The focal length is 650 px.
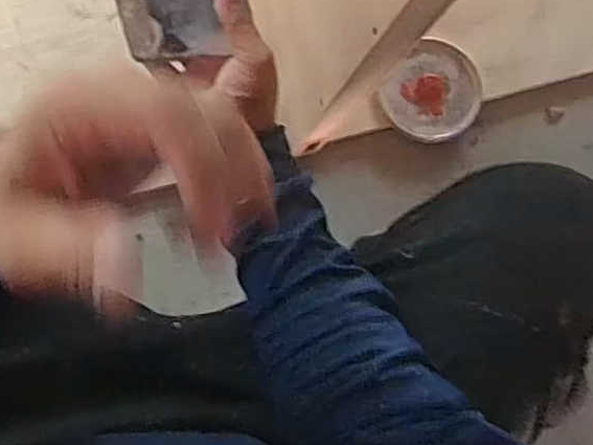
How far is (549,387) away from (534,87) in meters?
0.573

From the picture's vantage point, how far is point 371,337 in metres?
0.457

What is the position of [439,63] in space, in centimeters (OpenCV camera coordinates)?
(20.1, -22.8, 93.5)

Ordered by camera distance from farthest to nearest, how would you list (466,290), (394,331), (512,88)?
(512,88) > (466,290) > (394,331)

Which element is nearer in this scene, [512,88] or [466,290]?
[466,290]

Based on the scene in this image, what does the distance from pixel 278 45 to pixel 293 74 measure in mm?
38

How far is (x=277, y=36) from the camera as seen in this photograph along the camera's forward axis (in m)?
0.717

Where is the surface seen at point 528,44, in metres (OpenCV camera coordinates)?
(0.342, -0.267, 0.989)

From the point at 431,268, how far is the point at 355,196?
0.393 meters

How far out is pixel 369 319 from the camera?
1.518ft

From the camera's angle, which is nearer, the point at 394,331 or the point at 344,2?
the point at 394,331

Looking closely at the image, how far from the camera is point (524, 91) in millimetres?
963

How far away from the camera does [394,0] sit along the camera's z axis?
0.476 m

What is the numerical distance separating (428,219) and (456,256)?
37mm

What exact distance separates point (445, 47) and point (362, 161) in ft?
0.653

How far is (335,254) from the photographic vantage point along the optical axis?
48.0 centimetres

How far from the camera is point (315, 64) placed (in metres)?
0.668

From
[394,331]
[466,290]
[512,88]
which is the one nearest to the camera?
[394,331]

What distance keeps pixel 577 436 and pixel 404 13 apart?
2.184 feet

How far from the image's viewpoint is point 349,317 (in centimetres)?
46.1

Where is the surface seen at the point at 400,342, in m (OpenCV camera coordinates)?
(0.069, 0.080, 0.461)

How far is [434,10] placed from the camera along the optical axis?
0.490 m

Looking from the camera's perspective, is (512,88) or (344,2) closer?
(344,2)
